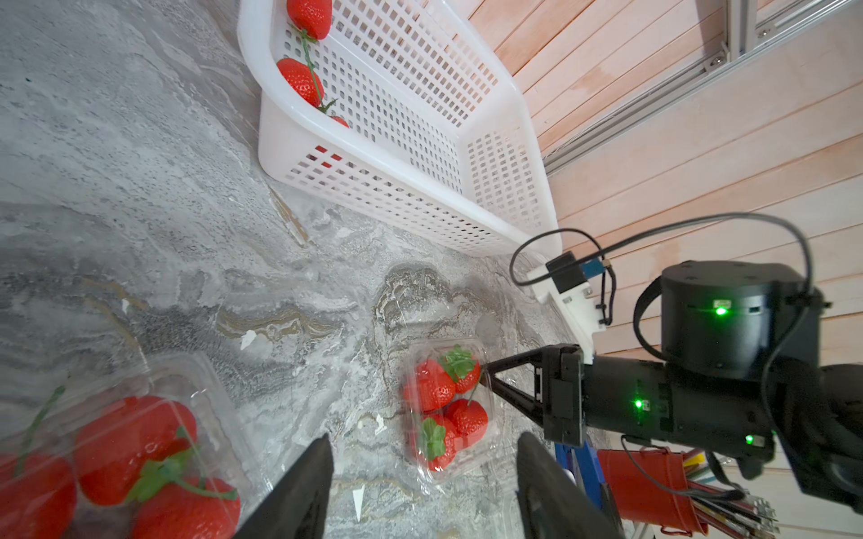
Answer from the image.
(1) Point the gripper at the white basket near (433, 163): going by the camera picture, up or down?
Solution: up
(2) From the fingertips, how would one move along the gripper's axes to arrive at the red strawberry near (109, 465)? Round it.
Solution: left: 13 centimeters, down: 3 centimeters and forward: 1 centimeter
(3) On which side, left or right, of the fingers is the white basket?
Solution: right
(4) the depth at the white basket? Round it.
Solution: approx. 41 centimeters
